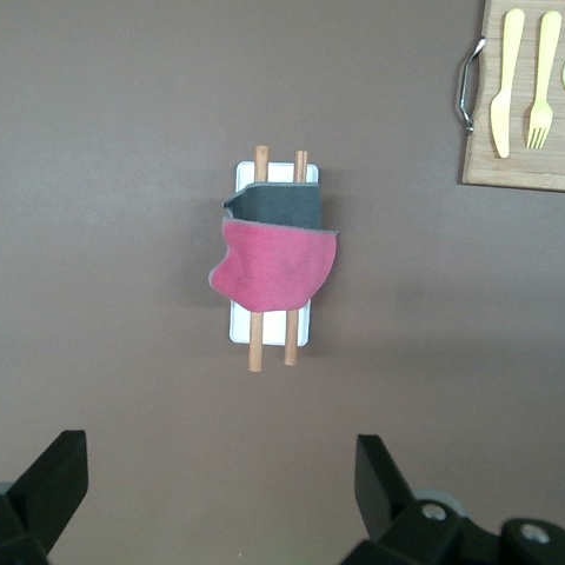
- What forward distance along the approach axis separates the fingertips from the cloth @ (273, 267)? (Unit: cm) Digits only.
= 32.9
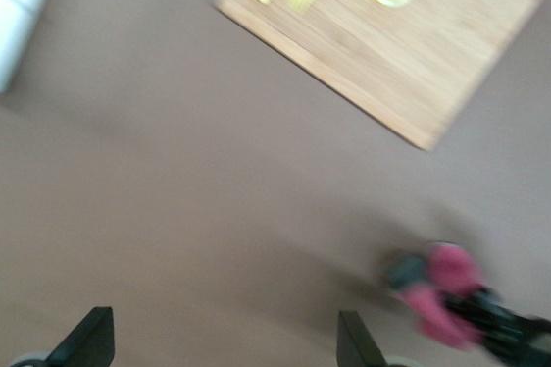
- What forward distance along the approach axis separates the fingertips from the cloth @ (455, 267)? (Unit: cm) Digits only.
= 32.0
